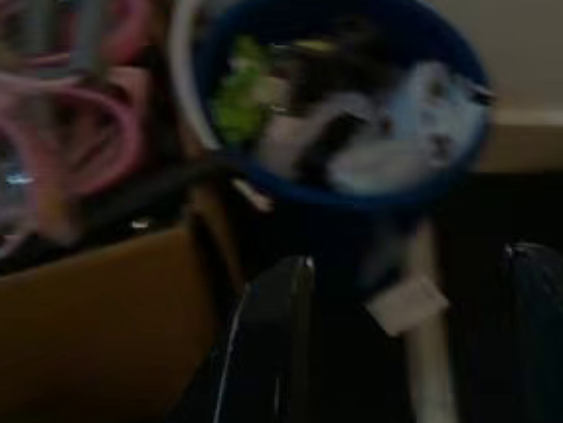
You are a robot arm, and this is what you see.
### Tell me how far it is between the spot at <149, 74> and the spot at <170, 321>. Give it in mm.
224 mm

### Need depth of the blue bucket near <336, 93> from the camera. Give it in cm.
79.9 cm

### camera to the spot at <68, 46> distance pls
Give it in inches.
28.5 in

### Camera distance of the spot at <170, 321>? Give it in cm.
73.0 cm

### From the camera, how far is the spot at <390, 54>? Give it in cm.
83.7 cm

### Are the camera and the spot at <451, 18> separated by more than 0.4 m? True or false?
True

